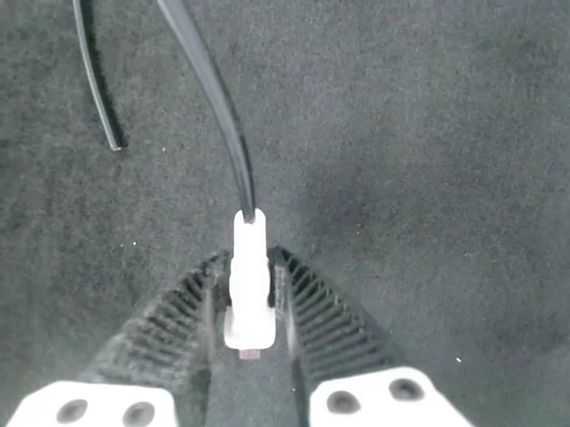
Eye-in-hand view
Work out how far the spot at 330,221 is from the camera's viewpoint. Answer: It's about 0.173 meters away.
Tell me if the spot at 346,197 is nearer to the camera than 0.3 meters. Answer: Yes
